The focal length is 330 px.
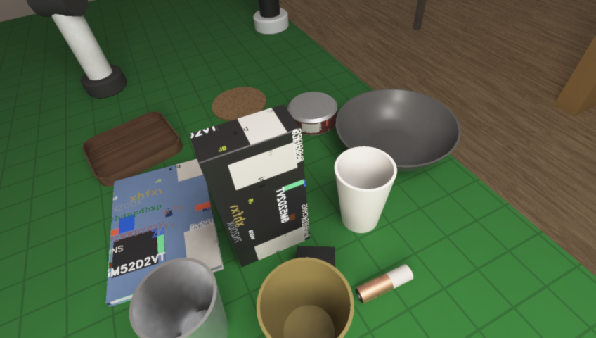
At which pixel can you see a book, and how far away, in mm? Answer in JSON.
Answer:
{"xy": [159, 226], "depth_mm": 447}

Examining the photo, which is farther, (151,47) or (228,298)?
(151,47)

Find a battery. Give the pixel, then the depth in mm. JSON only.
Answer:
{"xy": [384, 283], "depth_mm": 366}

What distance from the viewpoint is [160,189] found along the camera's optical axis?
49.2 centimetres

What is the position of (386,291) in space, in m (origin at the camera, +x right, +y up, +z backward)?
(0.098, -0.135, -0.369)

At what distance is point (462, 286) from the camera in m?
0.38

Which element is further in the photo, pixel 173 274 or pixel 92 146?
pixel 92 146

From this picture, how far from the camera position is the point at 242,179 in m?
0.31

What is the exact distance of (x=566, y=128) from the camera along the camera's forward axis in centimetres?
169.8

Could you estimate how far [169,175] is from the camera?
0.51 m

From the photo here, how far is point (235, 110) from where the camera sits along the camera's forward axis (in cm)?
62.1

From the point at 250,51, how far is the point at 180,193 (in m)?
0.43

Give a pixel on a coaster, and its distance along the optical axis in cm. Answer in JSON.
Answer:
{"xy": [238, 103], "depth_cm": 63.7}

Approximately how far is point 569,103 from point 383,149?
1802mm

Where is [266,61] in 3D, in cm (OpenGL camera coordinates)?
(-7.1, 23.8, -74.3)

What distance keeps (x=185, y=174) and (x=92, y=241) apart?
150 millimetres

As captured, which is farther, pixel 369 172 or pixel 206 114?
pixel 206 114

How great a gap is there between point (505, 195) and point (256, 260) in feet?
4.60

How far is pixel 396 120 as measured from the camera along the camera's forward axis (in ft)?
1.84

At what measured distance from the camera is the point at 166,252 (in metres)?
0.42

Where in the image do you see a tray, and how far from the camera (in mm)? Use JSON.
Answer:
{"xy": [131, 148], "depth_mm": 571}
